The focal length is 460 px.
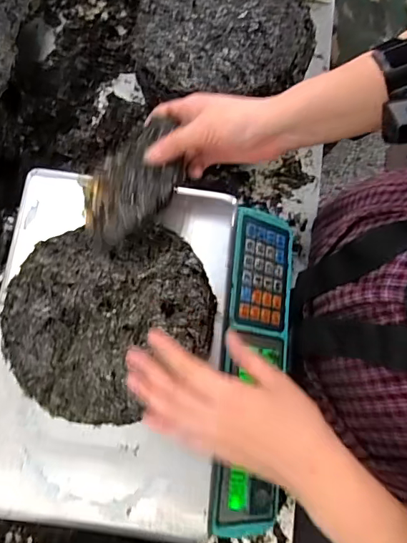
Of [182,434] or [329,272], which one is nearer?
[182,434]

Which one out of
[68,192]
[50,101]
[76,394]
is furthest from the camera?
[50,101]

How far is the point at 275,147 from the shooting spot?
1.322 feet

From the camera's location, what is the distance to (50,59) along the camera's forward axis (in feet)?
2.228

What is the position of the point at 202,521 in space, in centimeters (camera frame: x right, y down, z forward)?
(-0.5, 21.5, 45.6)

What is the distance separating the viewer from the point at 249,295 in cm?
53.2

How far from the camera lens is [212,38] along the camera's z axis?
51.5 centimetres

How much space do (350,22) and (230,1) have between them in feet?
1.842

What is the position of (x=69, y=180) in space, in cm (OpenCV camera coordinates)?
(-15.1, -10.3, 49.6)

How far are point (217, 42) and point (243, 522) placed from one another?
509 millimetres

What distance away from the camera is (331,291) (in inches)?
17.90

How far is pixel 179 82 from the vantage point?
1.659 feet

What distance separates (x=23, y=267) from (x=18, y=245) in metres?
0.027

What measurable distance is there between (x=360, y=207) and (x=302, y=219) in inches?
7.73

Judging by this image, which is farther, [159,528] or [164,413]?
[159,528]

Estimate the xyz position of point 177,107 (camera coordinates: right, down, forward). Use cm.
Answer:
(-2.5, -15.6, 41.9)

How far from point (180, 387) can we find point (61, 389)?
5.15 inches

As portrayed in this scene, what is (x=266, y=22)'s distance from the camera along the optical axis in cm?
52.1

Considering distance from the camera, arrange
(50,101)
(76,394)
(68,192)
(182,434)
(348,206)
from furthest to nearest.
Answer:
(50,101) > (348,206) > (68,192) > (76,394) > (182,434)

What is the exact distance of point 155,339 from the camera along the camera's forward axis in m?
0.395

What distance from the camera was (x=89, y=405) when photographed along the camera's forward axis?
1.462 ft

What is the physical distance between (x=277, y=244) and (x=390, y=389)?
0.221 meters

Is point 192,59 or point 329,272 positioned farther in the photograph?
point 192,59
